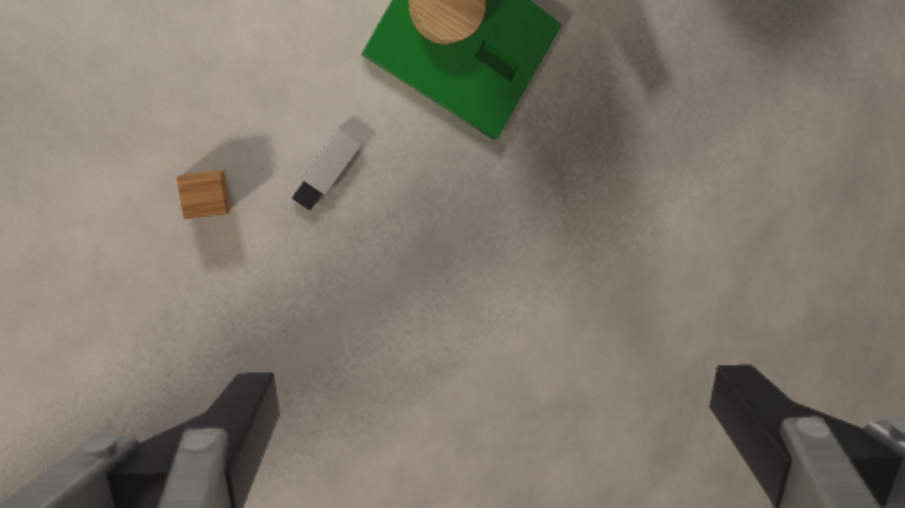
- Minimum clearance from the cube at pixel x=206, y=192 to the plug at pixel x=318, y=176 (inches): 1.3 inches
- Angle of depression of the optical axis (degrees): 69 deg
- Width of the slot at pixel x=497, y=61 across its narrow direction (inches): 0.4 inches
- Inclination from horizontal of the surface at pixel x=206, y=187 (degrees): 1 deg
